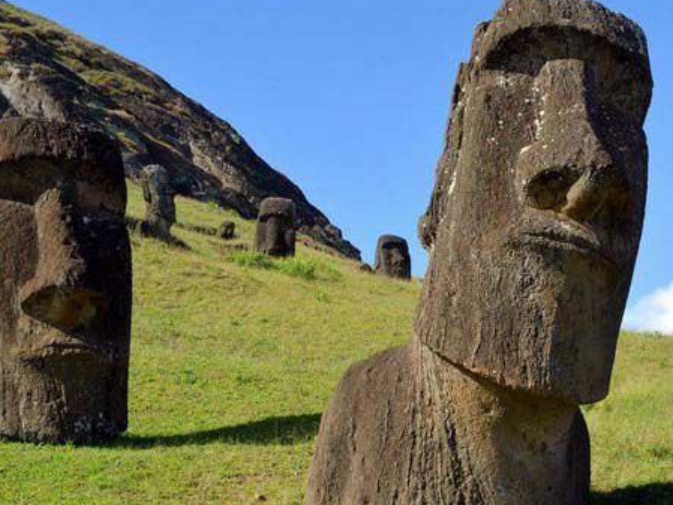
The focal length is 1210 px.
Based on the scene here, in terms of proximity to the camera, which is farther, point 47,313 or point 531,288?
point 47,313

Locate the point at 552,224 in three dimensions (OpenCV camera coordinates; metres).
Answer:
(1.37, -0.18, 7.64)

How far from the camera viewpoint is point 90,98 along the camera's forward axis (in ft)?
203

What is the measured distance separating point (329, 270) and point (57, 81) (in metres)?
30.9

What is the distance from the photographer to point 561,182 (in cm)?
768

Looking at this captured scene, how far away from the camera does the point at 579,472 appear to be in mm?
8682

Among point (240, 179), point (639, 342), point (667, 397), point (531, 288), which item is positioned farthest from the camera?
point (240, 179)

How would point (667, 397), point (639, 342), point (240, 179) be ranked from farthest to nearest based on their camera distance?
point (240, 179) > point (639, 342) > point (667, 397)

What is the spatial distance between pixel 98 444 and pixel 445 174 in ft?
17.5

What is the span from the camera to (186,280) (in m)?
25.9

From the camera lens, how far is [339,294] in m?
28.0

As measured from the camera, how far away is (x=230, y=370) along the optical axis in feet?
54.6

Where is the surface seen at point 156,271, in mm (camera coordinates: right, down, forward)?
(-3923, 426, 26363)

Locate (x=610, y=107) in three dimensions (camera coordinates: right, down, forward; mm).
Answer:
(1862, -987, 8173)

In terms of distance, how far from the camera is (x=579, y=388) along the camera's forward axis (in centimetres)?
773

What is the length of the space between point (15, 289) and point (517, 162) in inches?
250

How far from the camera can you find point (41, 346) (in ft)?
39.4

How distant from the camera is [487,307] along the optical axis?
25.5ft

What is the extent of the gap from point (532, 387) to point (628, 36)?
8.39 ft

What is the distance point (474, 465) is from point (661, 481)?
2.43m

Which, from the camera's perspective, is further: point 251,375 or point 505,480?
point 251,375

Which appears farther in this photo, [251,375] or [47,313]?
[251,375]

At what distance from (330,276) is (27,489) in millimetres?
21490
